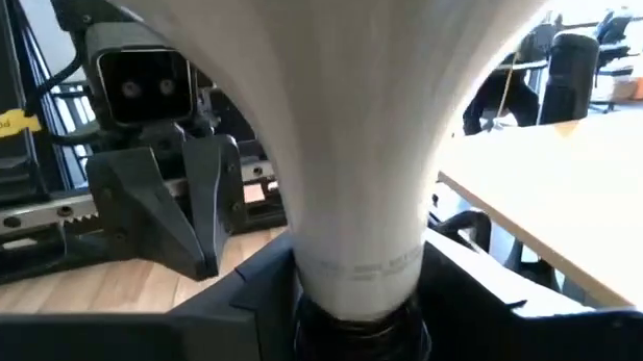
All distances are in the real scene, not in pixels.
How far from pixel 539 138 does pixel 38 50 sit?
2.907 metres

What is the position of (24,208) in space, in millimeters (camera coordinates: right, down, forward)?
(-143, 14, 164)

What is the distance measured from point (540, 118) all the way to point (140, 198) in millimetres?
1272

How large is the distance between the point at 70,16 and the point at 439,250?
0.807ft

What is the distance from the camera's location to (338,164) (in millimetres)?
60

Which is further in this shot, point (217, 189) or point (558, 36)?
point (558, 36)

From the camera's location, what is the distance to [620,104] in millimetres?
3145

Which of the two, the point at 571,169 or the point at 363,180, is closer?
the point at 363,180

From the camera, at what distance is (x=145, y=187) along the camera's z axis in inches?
6.36

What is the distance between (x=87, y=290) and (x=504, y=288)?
53.7 centimetres

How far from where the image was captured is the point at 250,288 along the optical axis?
6.5 centimetres

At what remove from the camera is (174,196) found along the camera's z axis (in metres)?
0.178

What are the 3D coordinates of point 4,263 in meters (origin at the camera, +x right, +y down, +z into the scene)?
(-0.465, 0.122, 0.498)

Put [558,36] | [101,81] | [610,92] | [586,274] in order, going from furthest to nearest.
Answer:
[610,92] → [558,36] → [586,274] → [101,81]

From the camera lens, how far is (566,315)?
0.044 m

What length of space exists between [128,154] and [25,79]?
2825 millimetres

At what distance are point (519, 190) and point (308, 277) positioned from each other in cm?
65.5

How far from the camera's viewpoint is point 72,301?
1.427ft

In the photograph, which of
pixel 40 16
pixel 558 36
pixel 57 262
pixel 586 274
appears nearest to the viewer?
pixel 586 274

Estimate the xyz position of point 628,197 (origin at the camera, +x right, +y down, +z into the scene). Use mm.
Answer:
(525, 29, 561)

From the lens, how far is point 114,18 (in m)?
0.202

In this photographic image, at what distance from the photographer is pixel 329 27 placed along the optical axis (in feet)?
0.158

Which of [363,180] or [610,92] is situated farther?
[610,92]
